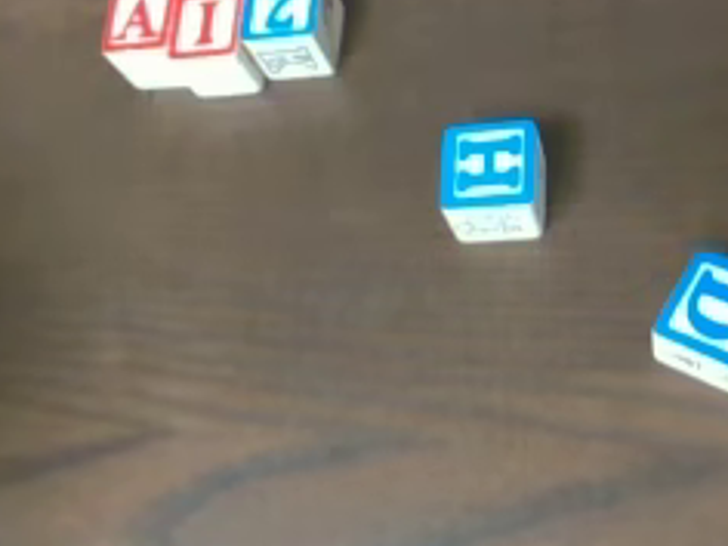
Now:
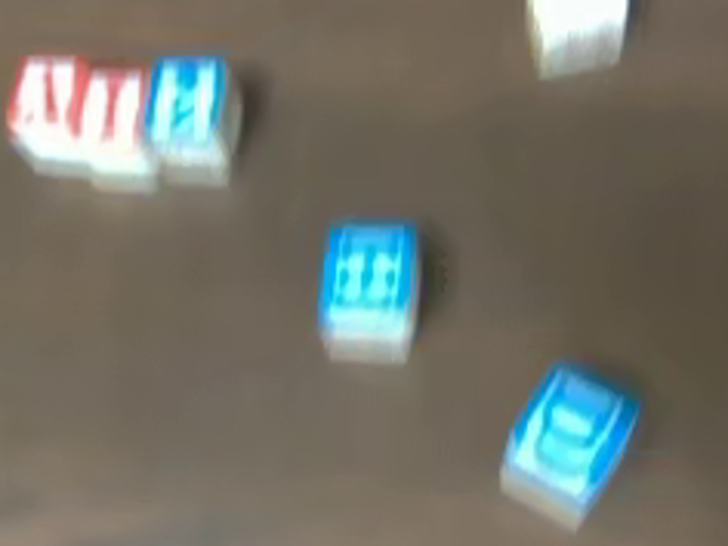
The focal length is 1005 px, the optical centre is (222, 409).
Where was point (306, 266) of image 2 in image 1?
[424, 165]
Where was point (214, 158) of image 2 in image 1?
[318, 62]
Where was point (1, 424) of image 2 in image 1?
[125, 356]
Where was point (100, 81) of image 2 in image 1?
[194, 2]
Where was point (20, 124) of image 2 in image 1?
[116, 53]
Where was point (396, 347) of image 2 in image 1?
[527, 236]
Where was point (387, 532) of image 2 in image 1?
[527, 433]
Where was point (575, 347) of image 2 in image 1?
[722, 220]
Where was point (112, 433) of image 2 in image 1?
[235, 356]
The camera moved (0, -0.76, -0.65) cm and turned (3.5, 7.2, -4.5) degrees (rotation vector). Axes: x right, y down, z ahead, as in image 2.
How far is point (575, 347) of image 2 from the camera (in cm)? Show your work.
In image 1: (722, 220)
Lens distortion: small
With the camera's turn undone = (722, 220) rotated by (-3.5, -7.2, 4.5) degrees = (580, 324)
Disparity in y = 324 - 347 = -23 px
Pixels from centre = 324 - 409 = -85 px
Depth = (focal length · move down - pixels from centre · move ahead) / disparity = (1005 · (-0.76) - (-85) · (-0.65)) / (-23) = (-763.8 - 55.25) / (-23) = -819.05 / (-23) = 35.6 cm
